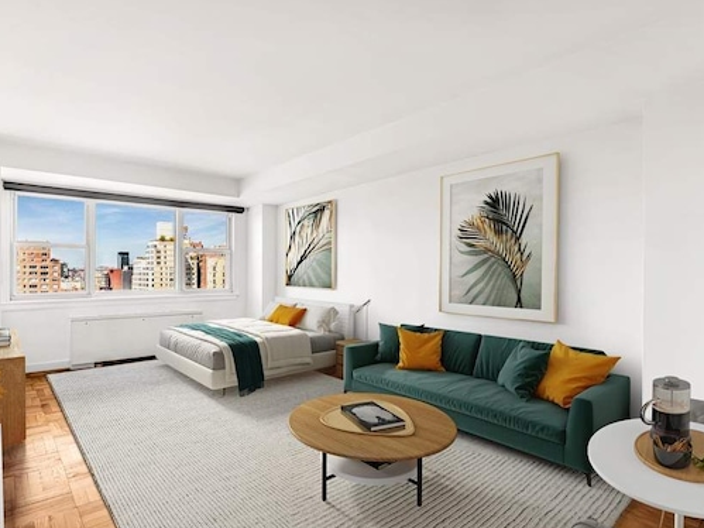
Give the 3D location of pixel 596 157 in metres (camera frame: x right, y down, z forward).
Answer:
(1.88, -0.82, 3.46)

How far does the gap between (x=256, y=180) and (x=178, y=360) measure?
2.65 metres

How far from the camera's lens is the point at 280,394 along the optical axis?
14.5 feet

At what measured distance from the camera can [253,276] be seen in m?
7.10

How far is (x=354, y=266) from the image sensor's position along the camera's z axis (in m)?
5.58

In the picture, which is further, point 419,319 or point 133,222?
point 133,222

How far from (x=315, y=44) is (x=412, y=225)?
2547 millimetres

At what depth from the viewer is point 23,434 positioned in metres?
3.12

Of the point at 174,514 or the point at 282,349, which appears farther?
the point at 282,349

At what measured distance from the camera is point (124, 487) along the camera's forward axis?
2.53 metres

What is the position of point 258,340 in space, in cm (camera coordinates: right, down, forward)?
(-102, 84, 464)

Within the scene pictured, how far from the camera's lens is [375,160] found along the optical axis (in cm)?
433

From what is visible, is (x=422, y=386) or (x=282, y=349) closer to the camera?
(x=422, y=386)

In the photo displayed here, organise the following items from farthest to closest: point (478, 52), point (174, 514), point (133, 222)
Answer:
point (133, 222), point (478, 52), point (174, 514)

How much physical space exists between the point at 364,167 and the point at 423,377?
7.32 ft

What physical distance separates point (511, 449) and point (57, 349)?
538 centimetres

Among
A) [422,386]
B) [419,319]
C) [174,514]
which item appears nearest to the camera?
[174,514]

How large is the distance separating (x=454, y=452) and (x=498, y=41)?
271cm

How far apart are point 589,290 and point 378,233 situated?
2410 millimetres

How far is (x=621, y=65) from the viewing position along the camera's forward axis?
2.60 metres

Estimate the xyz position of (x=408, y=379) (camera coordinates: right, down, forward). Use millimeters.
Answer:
(484, 998, 3748)

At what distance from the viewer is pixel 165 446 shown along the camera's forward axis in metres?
3.12

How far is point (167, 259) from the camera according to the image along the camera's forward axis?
6533 millimetres
